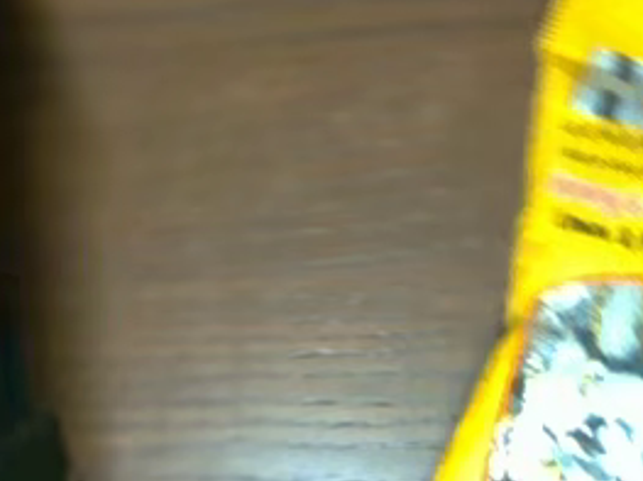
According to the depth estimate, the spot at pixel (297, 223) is 9.5 inches from the camera.
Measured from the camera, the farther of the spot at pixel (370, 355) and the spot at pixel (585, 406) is the spot at pixel (370, 355).
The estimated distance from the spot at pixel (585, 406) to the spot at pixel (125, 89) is 6.6 inches.
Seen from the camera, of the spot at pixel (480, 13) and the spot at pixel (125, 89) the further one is the spot at pixel (125, 89).
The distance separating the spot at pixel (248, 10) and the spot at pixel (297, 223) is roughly 2.6 inches.
